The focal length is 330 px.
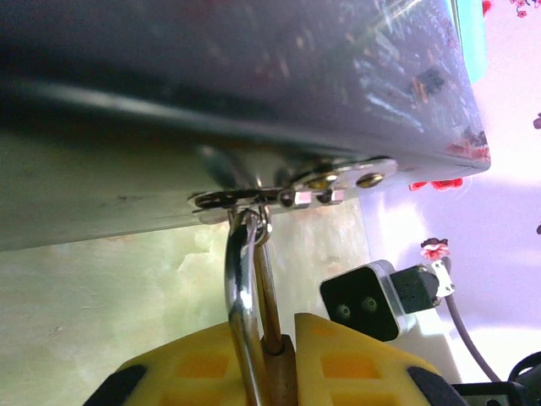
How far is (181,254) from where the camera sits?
16.1 cm

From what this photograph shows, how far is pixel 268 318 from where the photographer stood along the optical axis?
77 millimetres

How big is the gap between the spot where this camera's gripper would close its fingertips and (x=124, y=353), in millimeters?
67

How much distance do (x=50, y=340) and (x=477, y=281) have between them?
588 millimetres

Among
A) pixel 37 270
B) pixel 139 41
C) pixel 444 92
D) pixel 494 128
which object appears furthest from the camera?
pixel 494 128

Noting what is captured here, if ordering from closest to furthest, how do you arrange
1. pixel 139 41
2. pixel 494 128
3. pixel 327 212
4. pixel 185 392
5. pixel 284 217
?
pixel 139 41, pixel 185 392, pixel 284 217, pixel 327 212, pixel 494 128

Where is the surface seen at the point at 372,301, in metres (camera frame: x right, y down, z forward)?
(0.056, 0.054, 0.182)

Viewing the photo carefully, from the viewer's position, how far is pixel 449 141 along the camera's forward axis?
78 millimetres

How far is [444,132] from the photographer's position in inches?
3.00

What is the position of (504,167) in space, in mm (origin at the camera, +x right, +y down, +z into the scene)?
(377, -58, 531)

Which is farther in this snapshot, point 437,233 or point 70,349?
point 437,233

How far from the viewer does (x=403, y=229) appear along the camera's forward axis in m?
0.588

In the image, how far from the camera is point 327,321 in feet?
0.265

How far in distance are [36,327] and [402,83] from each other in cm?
11.9

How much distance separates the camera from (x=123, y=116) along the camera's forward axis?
0.030m

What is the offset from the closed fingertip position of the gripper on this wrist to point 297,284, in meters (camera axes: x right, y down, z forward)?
(0.020, 0.036, 0.174)

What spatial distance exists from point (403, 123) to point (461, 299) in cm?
57.6

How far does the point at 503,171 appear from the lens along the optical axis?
1.740ft

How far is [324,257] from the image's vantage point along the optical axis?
1.120 ft

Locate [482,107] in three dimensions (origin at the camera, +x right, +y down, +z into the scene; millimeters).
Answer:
(358, -161, 557)

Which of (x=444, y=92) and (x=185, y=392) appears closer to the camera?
(x=185, y=392)

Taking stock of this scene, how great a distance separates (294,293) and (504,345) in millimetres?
436

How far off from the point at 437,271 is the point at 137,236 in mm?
163

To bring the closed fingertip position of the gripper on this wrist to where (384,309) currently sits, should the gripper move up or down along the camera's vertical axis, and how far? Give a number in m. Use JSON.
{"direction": "down", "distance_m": 0.028}

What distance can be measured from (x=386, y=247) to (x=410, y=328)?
1.443 feet

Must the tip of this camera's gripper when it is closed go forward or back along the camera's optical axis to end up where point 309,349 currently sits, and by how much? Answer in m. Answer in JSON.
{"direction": "back", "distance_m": 0.027}
